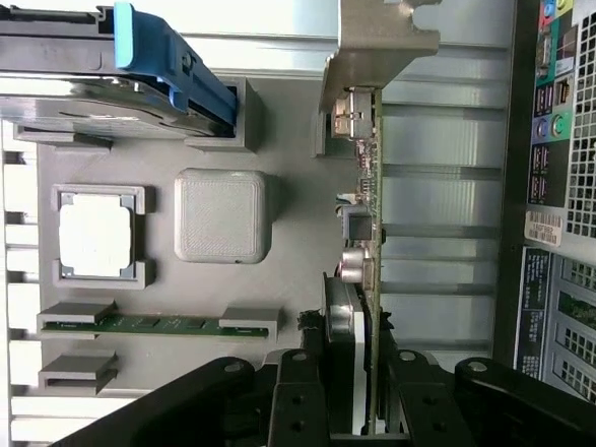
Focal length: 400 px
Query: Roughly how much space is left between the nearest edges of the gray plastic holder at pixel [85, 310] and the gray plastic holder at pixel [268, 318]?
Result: 2.8 in
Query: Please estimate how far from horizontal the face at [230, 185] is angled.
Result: 6 degrees
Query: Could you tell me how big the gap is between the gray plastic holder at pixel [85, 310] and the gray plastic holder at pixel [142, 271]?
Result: 0.4 in
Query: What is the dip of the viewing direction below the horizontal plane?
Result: 83 degrees
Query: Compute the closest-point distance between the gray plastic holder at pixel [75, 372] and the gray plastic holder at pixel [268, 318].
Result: 3.1 in
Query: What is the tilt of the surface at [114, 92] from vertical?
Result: 11 degrees
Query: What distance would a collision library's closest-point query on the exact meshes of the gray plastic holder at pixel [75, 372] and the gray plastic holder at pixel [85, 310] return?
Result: 0.7 in
